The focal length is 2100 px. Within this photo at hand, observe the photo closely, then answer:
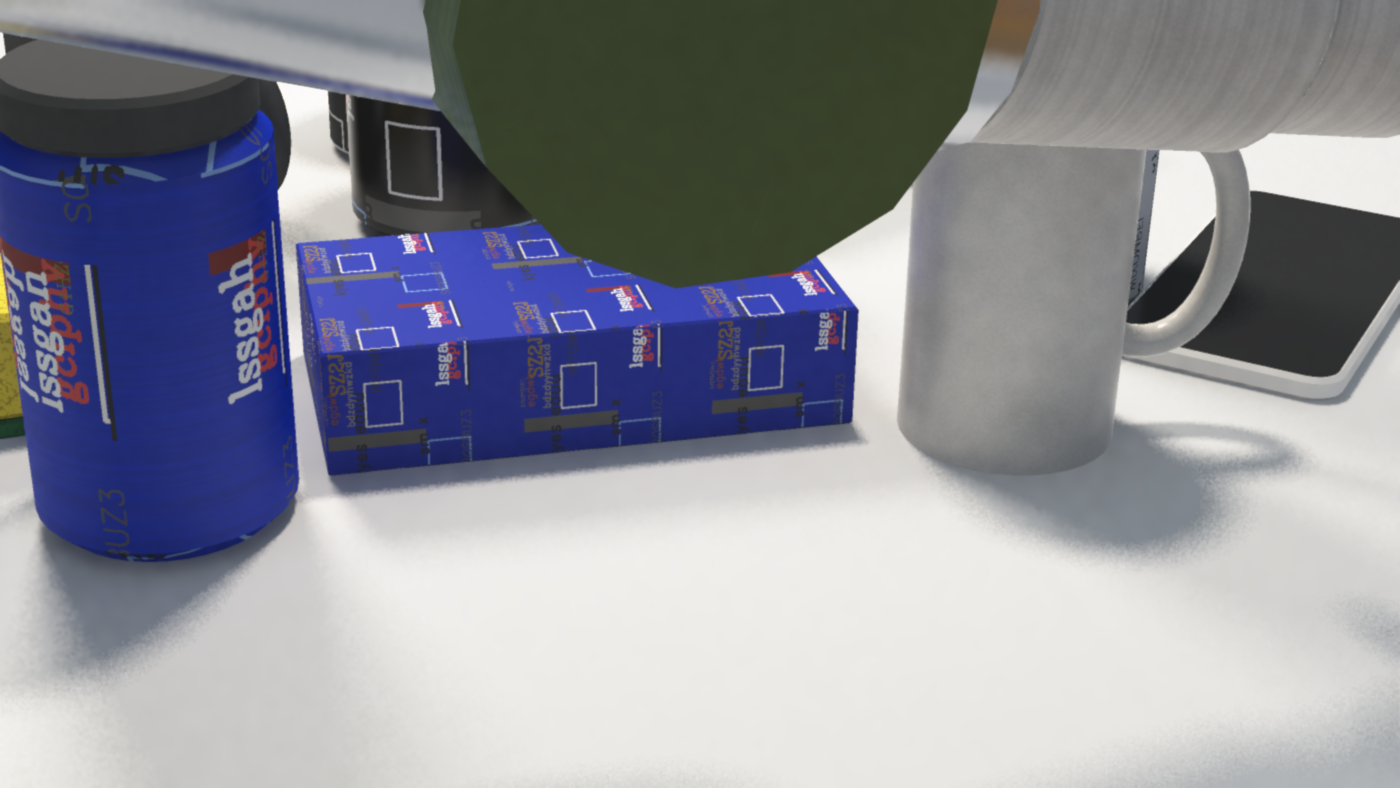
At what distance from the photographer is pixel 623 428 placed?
0.626 meters

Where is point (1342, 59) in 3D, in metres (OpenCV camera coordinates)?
(0.139, -0.072, 0.454)

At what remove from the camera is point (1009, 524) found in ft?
1.941

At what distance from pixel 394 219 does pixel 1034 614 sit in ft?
1.018

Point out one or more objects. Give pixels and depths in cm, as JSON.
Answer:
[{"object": "phone", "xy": [1286, 298], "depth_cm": 71.8}, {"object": "box", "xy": [554, 350], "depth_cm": 60.9}]

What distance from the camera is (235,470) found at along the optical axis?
55.7 centimetres

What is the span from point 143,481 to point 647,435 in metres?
0.153

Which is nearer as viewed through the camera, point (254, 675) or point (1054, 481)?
point (254, 675)

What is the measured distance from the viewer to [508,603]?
54.9 cm

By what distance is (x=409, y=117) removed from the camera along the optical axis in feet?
2.414

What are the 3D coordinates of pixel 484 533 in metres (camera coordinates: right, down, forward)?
(-0.060, 0.039, 0.581)

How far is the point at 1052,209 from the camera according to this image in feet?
1.905

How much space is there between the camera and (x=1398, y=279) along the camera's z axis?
2.412 ft

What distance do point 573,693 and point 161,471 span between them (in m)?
0.126

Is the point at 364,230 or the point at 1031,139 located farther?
the point at 364,230

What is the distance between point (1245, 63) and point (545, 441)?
0.256 m

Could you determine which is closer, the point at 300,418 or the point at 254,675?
the point at 254,675

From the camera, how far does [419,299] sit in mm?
627
